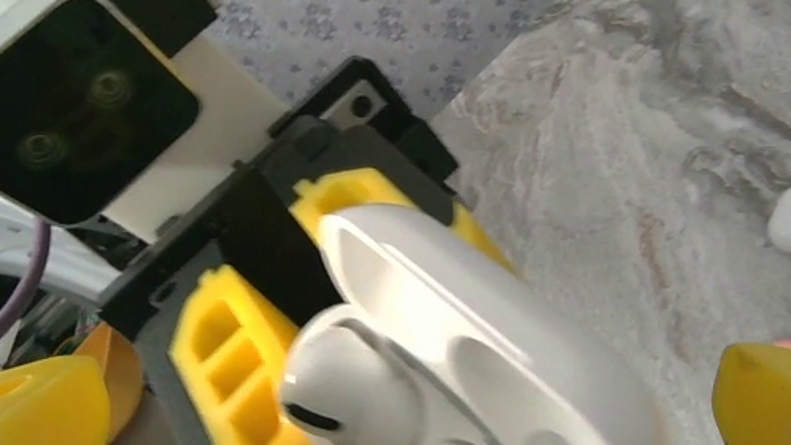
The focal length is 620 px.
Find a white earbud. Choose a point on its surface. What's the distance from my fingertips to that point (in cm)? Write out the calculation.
Where the fingertips would meet: pixel (411, 378), depth: about 9.3 cm
White earbud: pixel (343, 393), depth: about 8.8 cm
Forward = object depth - fingertip depth = 8.8 - 9.3 = -0.5 cm
Right of the fingertips: about -1.0 cm
Down from the fingertips: about 0.0 cm
Distance = sqrt(forward^2 + right^2 + down^2) = sqrt((-0.5)^2 + (-1.0)^2 + 0.0^2) = 1.1 cm
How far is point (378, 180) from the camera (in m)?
0.13
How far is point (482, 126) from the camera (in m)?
0.67
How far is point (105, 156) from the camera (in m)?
0.13
